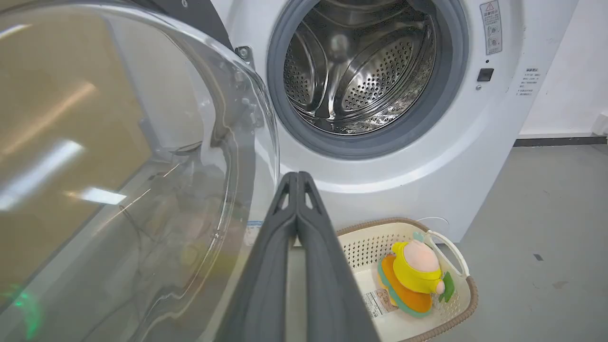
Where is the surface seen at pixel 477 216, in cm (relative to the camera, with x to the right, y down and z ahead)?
(57.1, 17.3, 74.6)

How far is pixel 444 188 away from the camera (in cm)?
52.1

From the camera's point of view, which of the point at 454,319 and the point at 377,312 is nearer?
the point at 454,319

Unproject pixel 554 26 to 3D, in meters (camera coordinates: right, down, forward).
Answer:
(0.384, -0.211, 0.327)

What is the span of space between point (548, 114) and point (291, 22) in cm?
122.9

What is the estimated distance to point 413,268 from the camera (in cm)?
48.6

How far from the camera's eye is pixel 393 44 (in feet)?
2.245

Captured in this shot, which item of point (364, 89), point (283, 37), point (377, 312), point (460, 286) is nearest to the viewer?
point (283, 37)

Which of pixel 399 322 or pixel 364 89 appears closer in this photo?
pixel 399 322

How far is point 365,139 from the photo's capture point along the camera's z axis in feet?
1.653

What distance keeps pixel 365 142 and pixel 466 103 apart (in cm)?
19.5

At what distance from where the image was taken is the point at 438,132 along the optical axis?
1.515ft

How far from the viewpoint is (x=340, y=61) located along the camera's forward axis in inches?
29.44

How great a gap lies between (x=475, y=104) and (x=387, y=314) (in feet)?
1.591

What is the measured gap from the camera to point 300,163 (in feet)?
1.688

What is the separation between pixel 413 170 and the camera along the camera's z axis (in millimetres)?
512

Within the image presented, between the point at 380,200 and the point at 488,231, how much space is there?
0.436m

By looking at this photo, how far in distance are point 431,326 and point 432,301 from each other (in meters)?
0.050

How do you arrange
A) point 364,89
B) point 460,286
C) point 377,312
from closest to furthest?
1. point 460,286
2. point 377,312
3. point 364,89

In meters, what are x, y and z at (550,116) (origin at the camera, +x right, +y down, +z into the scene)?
(1.074, -0.207, 0.955)

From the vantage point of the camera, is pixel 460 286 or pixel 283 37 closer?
pixel 283 37

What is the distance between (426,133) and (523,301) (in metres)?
0.489

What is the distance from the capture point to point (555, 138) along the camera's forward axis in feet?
3.328
